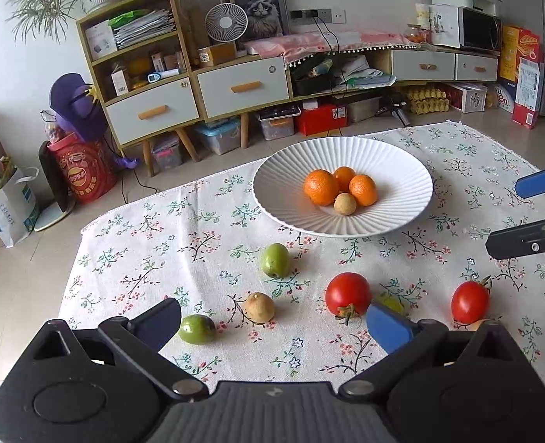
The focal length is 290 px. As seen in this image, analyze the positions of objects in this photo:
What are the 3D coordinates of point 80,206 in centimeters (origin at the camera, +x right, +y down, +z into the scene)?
(-91.8, -8.1, 117.0)

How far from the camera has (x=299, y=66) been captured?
42.91 inches

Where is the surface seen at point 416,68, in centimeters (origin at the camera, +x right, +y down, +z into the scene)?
(72.1, -78.4, 119.3)

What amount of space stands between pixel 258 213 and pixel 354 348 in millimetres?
206

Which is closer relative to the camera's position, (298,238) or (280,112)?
(298,238)

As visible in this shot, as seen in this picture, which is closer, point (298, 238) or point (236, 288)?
point (236, 288)

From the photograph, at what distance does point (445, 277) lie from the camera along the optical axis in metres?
0.24

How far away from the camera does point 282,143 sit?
1.27 m

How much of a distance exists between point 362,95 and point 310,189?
1.17 m

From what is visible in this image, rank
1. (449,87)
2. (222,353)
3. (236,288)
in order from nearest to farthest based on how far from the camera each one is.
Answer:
1. (222,353)
2. (236,288)
3. (449,87)

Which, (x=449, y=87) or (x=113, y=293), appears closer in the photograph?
(x=113, y=293)

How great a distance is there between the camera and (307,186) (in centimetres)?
32.7

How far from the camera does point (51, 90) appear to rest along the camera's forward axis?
0.84 metres

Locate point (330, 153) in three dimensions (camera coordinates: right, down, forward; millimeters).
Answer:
(81, -95, 393)

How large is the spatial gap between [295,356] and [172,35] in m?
1.14

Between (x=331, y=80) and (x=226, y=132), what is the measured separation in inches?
20.31

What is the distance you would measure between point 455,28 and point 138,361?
1827 mm

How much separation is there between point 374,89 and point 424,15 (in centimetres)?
69.4

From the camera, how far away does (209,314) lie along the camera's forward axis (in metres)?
0.26

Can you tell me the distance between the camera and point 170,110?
1.05 metres

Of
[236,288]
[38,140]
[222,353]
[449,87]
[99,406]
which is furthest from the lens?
[449,87]

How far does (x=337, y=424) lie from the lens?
1.84 inches

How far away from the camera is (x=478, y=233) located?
0.28m
